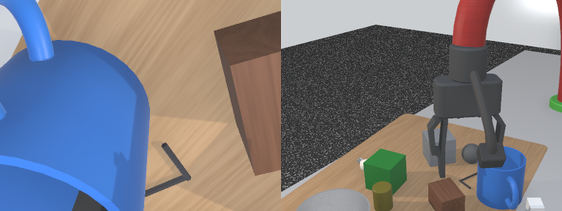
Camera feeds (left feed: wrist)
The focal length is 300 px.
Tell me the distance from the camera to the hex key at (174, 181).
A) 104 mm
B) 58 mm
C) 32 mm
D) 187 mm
D
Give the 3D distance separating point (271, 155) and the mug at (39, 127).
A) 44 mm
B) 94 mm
B
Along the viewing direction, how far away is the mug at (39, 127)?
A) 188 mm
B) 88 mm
B
